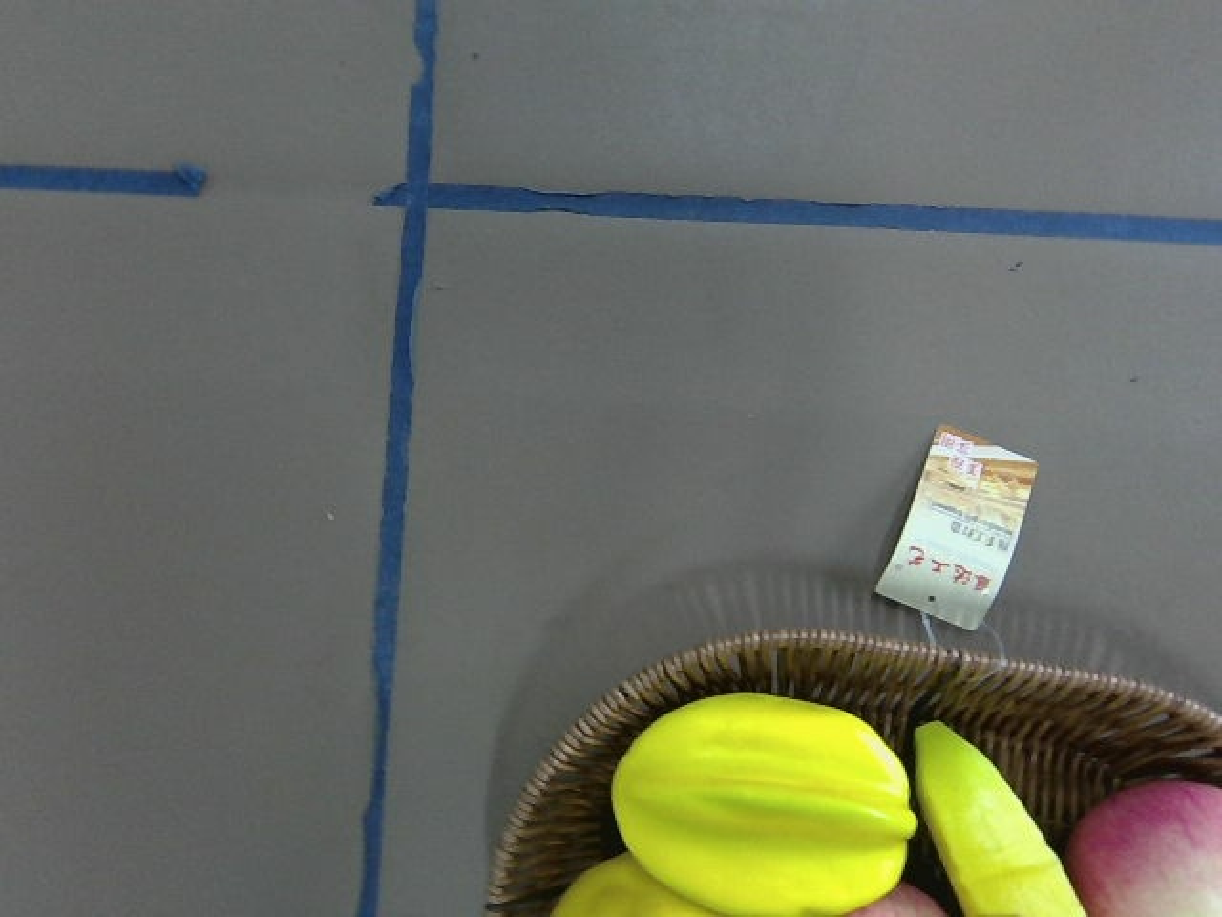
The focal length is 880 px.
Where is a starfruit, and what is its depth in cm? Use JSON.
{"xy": [760, 803], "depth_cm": 28.2}
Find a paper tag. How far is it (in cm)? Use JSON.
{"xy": [951, 554], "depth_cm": 34.3}
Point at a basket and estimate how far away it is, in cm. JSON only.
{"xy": [1072, 736], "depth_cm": 33.4}
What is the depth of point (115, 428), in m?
0.368
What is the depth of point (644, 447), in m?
0.359
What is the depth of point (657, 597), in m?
0.358
